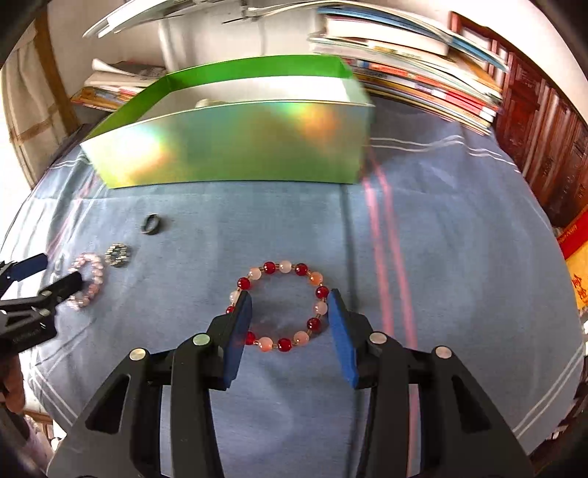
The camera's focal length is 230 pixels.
How far is the surface at [100, 242] away from the surface at [266, 213] in centimetres? Digits only. 16.6
Range to the surface at [399, 355] in centimetres? Digits only. 6.4
Need the camera-distance difference: the surface at [437, 103] minus the surface at [266, 213]. (in centimetres) Digits only. 8.6
Along the viewing direction, how far away is the surface at [362, 111] in centimetres? Digits only. 12.5
Tell me the distance between the camera and the surface at [100, 242]. (in centimetres) Digits only. 16.0
Give me the range from the camera to the surface at [316, 275]. (in centimetres) Digits only. 13.5
